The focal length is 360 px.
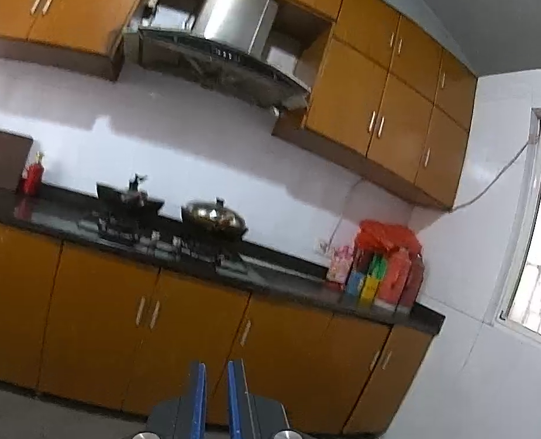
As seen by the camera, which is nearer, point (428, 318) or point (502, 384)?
point (502, 384)

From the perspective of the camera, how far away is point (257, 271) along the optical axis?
5.400 ft

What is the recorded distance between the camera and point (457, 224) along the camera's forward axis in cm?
200.4

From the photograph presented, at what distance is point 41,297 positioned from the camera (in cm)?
111.7

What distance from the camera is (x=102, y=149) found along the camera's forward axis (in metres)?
1.667

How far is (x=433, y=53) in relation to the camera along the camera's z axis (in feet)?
6.288

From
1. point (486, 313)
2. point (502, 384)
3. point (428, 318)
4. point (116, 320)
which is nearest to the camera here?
point (116, 320)

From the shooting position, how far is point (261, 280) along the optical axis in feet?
4.930

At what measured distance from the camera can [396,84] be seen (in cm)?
182.5

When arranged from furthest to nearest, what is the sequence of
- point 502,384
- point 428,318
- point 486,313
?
point 428,318, point 486,313, point 502,384

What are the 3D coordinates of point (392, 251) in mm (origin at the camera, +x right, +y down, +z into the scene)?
(717, 163, 2024)

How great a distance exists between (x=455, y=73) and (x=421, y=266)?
127.6cm

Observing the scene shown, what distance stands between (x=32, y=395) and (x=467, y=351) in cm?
213.2

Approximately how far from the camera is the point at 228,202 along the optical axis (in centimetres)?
193.3

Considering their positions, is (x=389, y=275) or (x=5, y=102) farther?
(x=389, y=275)

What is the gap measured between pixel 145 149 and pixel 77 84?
1.708 feet

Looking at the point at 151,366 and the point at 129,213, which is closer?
the point at 151,366

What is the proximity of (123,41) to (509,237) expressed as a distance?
2.105m

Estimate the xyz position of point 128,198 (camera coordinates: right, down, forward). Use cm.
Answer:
(-55.4, -9.5, 134.8)

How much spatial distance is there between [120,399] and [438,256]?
192.1 cm

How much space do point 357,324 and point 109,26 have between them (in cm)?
175.6

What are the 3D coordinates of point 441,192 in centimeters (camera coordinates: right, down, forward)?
(104.2, -19.5, 202.2)

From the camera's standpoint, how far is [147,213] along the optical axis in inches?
57.27
